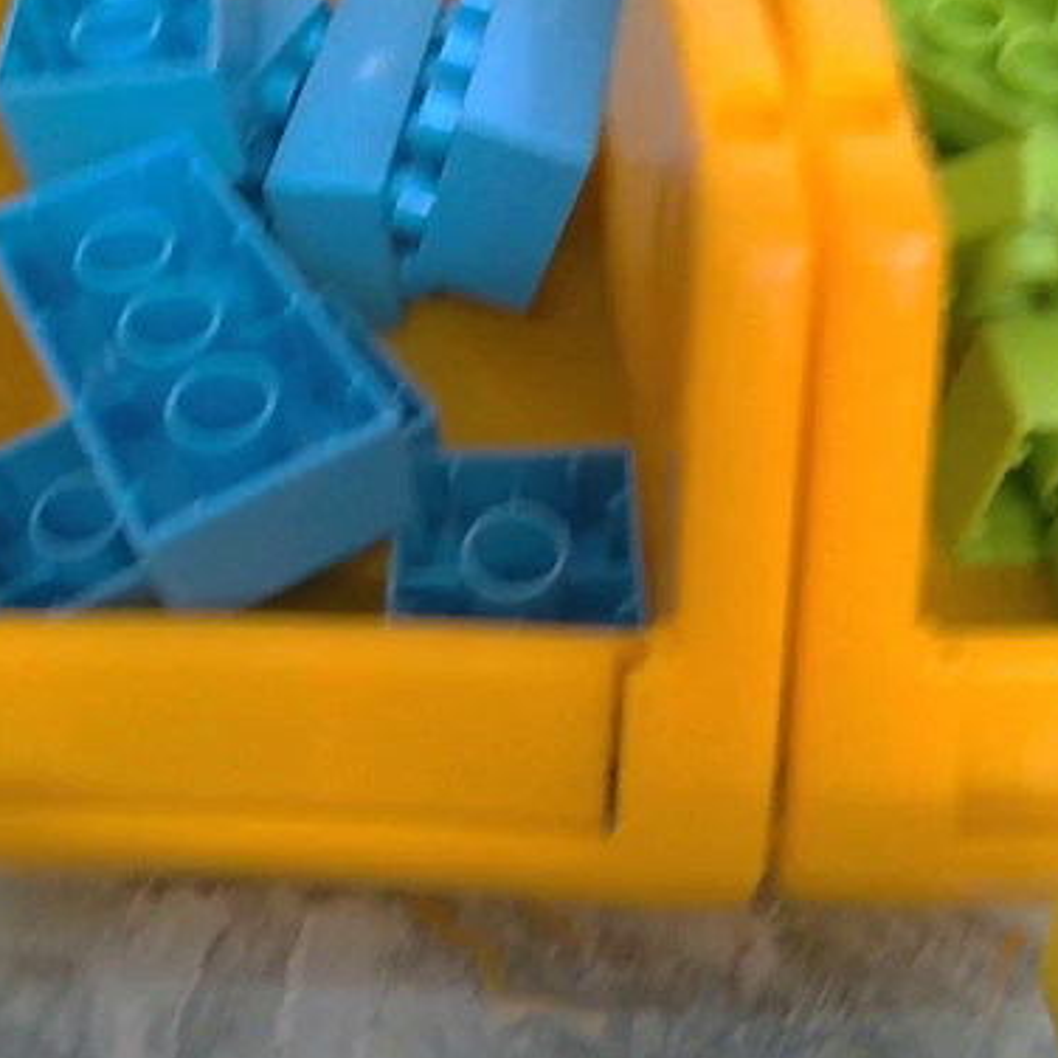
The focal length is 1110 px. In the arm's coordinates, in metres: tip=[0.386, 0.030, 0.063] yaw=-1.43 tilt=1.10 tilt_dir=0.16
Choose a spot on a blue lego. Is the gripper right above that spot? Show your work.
Blue lego: at (505, 130)
Spot straight below the gripper: (510, 1055)
Error right in the picture: about 0.003 m
Error up in the picture: about 0.109 m
Picture right, in the arm's axes = (cos(yaw), sin(yaw)) = (cos(-1.43), sin(-1.43)) = (0.140, -0.990)
Picture up, in the arm's axes = (-sin(yaw), cos(yaw)) = (0.990, 0.140)
Move = error right * picture right + error up * picture up = 0.003 * (0.140, -0.990) + 0.109 * (0.990, 0.140) = (0.108, 0.012) m
New position = tip + move = (0.386, 0.030) + (0.108, 0.012) = (0.494, 0.042) m
Length of the move = sqrt(0.108^2 + 0.012^2) = 0.109 m
Lined up (within 0.02 m)? 0.109 >= 0.02, so no
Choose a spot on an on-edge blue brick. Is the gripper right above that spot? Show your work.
On-edge blue brick: at (234, 426)
Spot straight below the gripper: (510, 1055)
Error right in the picture: about -0.030 m
Error up in the picture: about 0.060 m
Picture right, in the arm's axes = (cos(yaw), sin(yaw)) = (cos(-1.43), sin(-1.43)) = (0.140, -0.990)
Picture up, in the arm's axes = (-sin(yaw), cos(yaw)) = (0.990, 0.140)
Move = error right * picture right + error up * picture up = -0.030 * (0.140, -0.990) + 0.060 * (0.990, 0.140) = (0.055, 0.038) m
New position = tip + move = (0.386, 0.030) + (0.055, 0.038) = (0.441, 0.068) m
Length of the move = sqrt(0.055^2 + 0.038^2) = 0.067 m
Lined up (within 0.02 m)? 0.067 >= 0.02, so no
